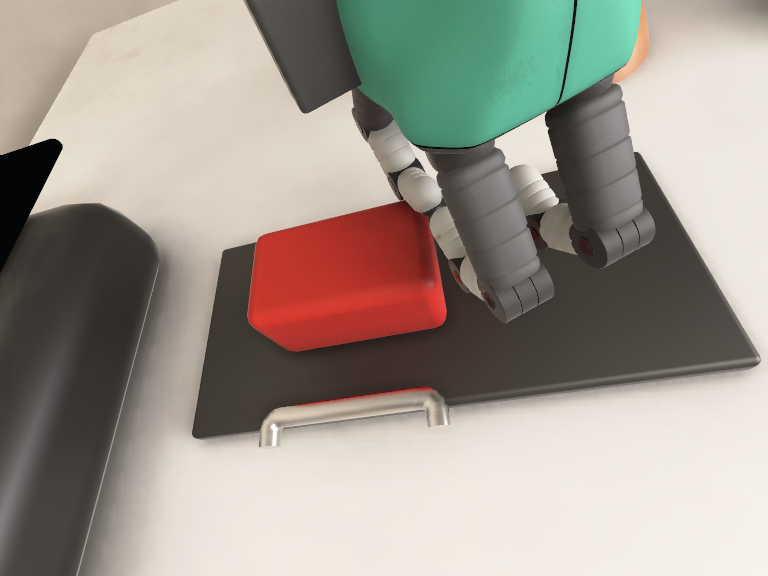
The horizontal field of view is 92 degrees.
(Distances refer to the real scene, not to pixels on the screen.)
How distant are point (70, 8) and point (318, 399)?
979 millimetres

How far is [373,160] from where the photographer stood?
310mm

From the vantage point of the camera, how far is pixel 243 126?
38.5cm

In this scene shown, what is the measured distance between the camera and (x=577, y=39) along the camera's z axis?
0.07 m

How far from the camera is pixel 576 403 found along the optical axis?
0.621ft

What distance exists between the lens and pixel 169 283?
30.7 centimetres

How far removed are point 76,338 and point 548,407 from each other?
0.27 metres

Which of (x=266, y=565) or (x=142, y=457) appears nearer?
(x=266, y=565)

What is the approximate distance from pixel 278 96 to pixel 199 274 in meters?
0.21

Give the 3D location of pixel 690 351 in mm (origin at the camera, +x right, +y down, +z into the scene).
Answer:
(144, 30, 176)

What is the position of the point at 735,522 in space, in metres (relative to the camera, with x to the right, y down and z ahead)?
(0.145, 0.097, 0.154)

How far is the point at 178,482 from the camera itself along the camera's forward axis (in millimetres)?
226

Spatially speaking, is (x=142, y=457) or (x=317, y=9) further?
(x=142, y=457)

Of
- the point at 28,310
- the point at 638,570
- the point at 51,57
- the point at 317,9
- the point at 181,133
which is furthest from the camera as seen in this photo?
the point at 51,57

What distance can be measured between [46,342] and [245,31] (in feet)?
1.49

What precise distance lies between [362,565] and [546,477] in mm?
98

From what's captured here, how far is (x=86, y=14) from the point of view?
0.76 metres

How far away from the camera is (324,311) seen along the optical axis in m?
0.18

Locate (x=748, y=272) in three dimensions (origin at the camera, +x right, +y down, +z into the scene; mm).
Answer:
(191, -8, 196)

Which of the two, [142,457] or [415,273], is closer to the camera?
[415,273]

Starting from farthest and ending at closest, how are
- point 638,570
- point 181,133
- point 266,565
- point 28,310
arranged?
point 181,133, point 28,310, point 266,565, point 638,570

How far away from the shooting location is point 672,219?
8.18 inches

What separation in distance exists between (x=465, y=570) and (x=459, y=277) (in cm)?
13.4
